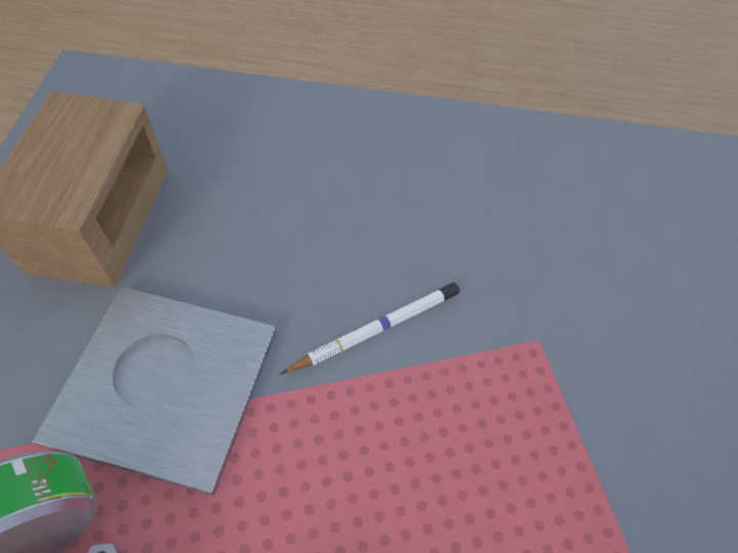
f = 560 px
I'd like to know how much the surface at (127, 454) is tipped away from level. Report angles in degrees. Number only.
0
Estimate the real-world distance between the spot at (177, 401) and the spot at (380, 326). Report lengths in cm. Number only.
15
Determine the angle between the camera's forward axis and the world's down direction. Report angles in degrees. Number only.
32
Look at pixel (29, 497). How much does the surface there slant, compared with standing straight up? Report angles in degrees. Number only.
54
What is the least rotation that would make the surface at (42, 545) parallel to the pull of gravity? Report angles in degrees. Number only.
0
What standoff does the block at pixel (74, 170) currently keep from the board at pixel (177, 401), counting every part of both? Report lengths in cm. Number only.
1
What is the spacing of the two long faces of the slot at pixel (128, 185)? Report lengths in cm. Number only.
4
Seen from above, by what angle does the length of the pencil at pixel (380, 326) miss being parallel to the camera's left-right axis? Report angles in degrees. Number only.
30
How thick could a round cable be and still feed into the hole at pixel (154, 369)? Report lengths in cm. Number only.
5
